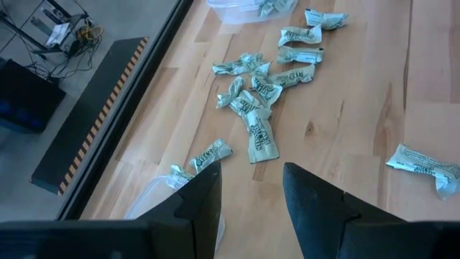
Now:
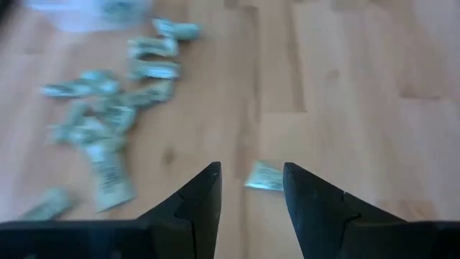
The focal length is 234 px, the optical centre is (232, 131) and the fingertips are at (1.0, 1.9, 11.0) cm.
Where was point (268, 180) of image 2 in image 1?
[412, 162]
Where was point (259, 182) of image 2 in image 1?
[401, 162]
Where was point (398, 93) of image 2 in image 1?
out of view
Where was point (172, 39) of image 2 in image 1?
[317, 28]
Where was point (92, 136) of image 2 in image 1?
[247, 105]
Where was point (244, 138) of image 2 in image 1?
[385, 120]
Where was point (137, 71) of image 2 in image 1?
[285, 56]
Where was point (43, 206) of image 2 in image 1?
[211, 152]
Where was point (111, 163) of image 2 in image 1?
[261, 128]
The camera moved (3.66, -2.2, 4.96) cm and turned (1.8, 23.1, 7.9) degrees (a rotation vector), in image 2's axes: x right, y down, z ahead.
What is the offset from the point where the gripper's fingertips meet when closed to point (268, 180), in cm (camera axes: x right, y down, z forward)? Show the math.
Match in image 1: (412, 162)
Lens distortion: small
Corrected for the turn = (412, 162) rotated by (-1.8, -23.1, -7.9) degrees = (295, 148)
Parallax in y = 148 - 180 = -32 px
Pixels from centre = 148 - 131 = 17 px
Depth = (focal length * move down - pixels from centre * move ahead) / parallax = (234 * (-2.2) - 17 * 4.96) / (-32) = (-514.8 - 84.32) / (-32) = -599.12 / (-32) = 18.7 cm
Right of the camera = (x - centre x) * depth / focal length = (268 - 232) * 18.7 / 234 = 2.9 cm
Down from the camera = (y - centre y) * depth / focal length = (180 - 131) * 18.7 / 234 = 3.9 cm
Offset = (right, down, depth) - fingertips = (2.9, 3.9, 18.7) - (1.0, 1.9, 11.0) = (1.9, 2.0, 7.7) cm
If I closed now, would that point be between the fingertips? no
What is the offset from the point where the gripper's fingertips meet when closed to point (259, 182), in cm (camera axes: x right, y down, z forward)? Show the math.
Match in image 1: (401, 162)
Lens distortion: small
Corrected for the turn = (401, 162) rotated by (-1.8, -23.1, -7.9) degrees = (288, 150)
Parallax in y = 150 - 182 = -32 px
Pixels from centre = 150 - 131 = 19 px
Depth = (focal length * move down - pixels from centre * move ahead) / parallax = (234 * (-2.2) - 19 * 4.96) / (-32) = (-514.8 - 94.24) / (-32) = -609.04 / (-32) = 19.0 cm
Right of the camera = (x - centre x) * depth / focal length = (259 - 232) * 19.0 / 234 = 2.2 cm
Down from the camera = (y - centre y) * depth / focal length = (182 - 131) * 19.0 / 234 = 4.1 cm
Offset = (right, down, depth) - fingertips = (2.2, 4.1, 19.0) - (1.0, 1.9, 11.0) = (1.2, 2.2, 8.0) cm
If I closed now, would that point be between the fingertips? no
